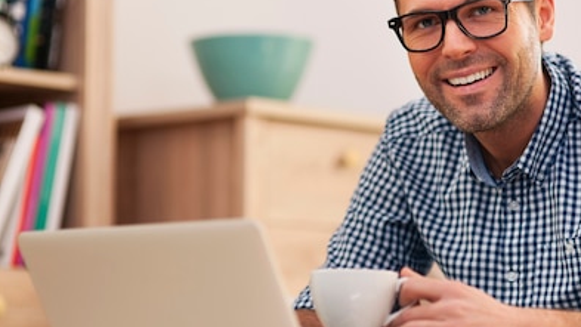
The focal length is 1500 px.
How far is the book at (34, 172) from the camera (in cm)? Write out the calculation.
Edge pixels: (45, 105), (15, 242)
Physical size: about 26.8 cm
Apparent size = sqrt((45 - 15)^2 + (242 - 105)^2) = 140 px
Depth = focal length * physical size / apparent size = 1500 * 26.8 / 140 = 287.1 cm
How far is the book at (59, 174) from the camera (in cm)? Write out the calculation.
Edge pixels: (70, 103), (46, 229)
Physical size: about 24.8 cm
Apparent size = sqrt((70 - 46)^2 + (229 - 103)^2) = 128 px
Depth = focal length * physical size / apparent size = 1500 * 24.8 / 128 = 290.6 cm
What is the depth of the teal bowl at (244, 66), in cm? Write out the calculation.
Edge pixels: (191, 48), (313, 46)
Physical size: about 25.2 cm
Apparent size = sqrt((313 - 191)^2 + (48 - 46)^2) = 122 px
Depth = focal length * physical size / apparent size = 1500 * 25.2 / 122 = 309.8 cm
